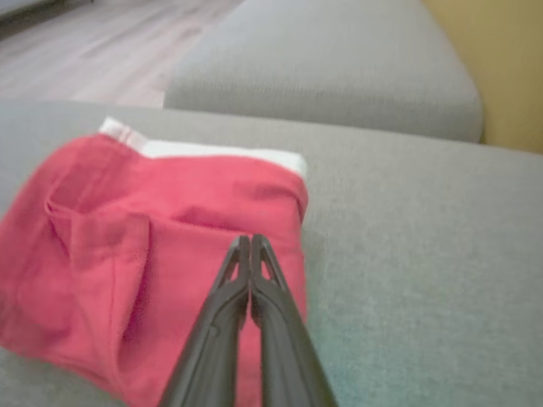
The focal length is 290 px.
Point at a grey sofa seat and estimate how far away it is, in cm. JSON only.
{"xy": [322, 55], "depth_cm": 50.1}
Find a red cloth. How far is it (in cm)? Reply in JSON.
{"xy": [84, 291], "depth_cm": 13.0}
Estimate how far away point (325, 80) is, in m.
0.47
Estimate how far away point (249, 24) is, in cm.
61.7
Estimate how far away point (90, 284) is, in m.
0.13
